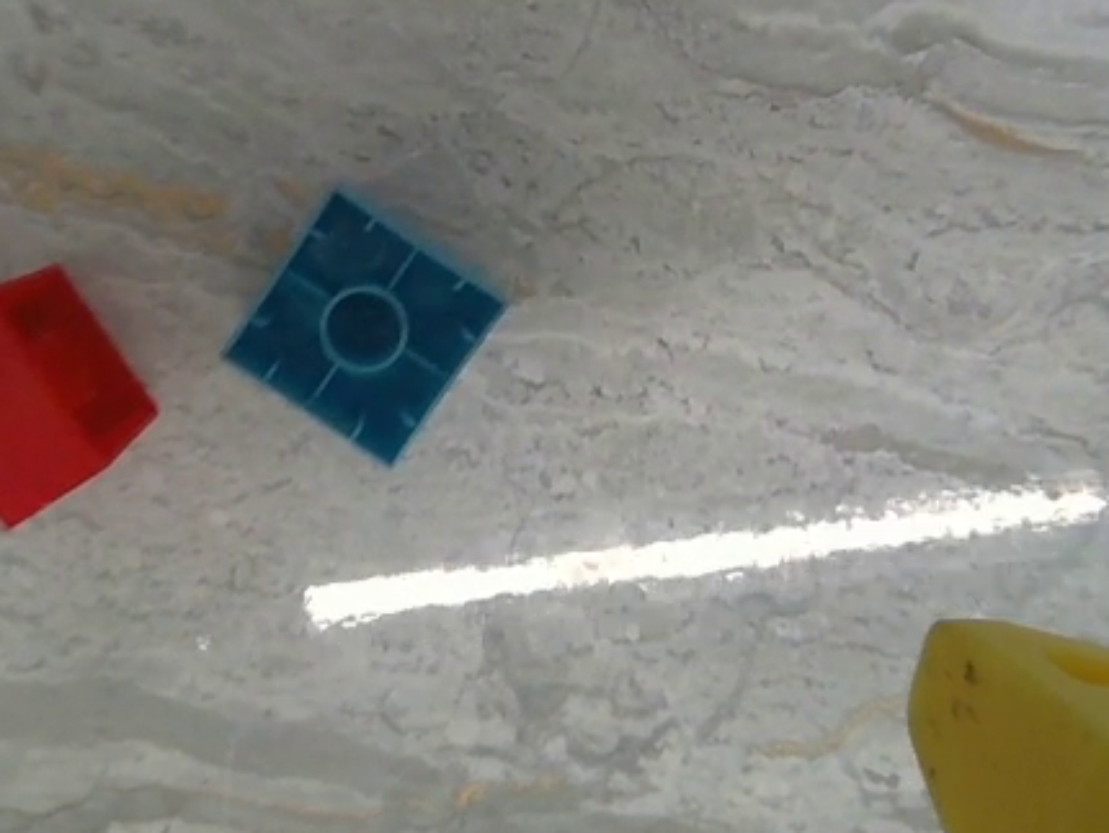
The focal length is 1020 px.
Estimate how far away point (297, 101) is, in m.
0.170
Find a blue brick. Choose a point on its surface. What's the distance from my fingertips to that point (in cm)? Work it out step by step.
Where the fingertips would meet: at (418, 676), depth ≈ 9.3 cm
Blue brick: at (367, 326), depth ≈ 15.3 cm
Ahead = object depth − fingertip depth = 15.3 − 9.3 = 6.0 cm
Right of the fingertips ≈ -0.7 cm
Down from the fingertips ≈ -3.0 cm
Total distance = √(ahead² + right² + down²) = √(6.0² + (-0.7)² + (-3.0)²) = 6.7 cm
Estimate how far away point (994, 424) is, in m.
0.176
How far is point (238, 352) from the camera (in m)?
0.155
